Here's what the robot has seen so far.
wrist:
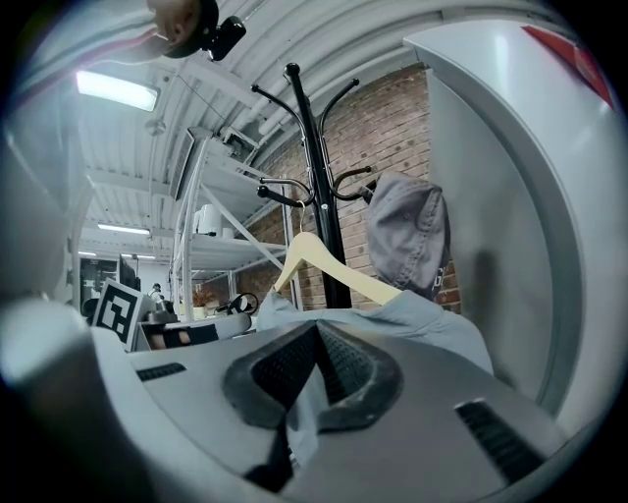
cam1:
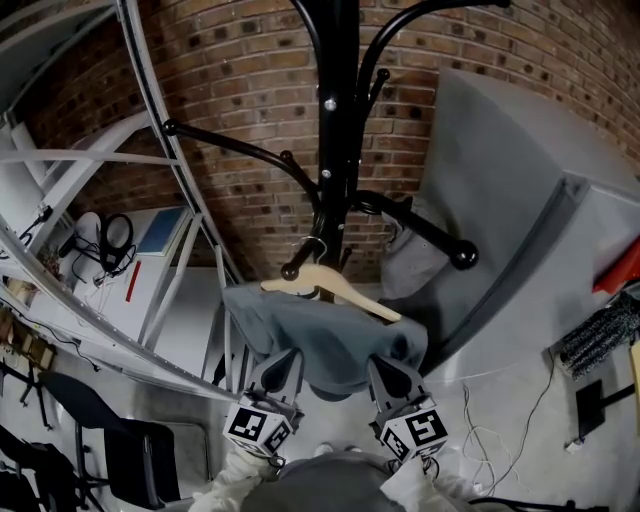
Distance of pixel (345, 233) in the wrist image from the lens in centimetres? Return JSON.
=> {"estimate_cm": 81.5}
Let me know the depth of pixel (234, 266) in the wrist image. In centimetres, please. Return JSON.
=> {"estimate_cm": 136.2}
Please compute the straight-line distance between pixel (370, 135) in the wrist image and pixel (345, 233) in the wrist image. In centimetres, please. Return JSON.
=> {"estimate_cm": 62.8}
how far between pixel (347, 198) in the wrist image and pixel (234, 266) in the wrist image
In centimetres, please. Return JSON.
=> {"estimate_cm": 141.7}
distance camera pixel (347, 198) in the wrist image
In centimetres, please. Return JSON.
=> {"estimate_cm": 28.0}
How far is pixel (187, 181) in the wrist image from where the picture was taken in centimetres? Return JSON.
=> {"estimate_cm": 147.3}
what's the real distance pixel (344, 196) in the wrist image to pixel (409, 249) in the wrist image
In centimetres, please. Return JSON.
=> {"estimate_cm": 16.8}
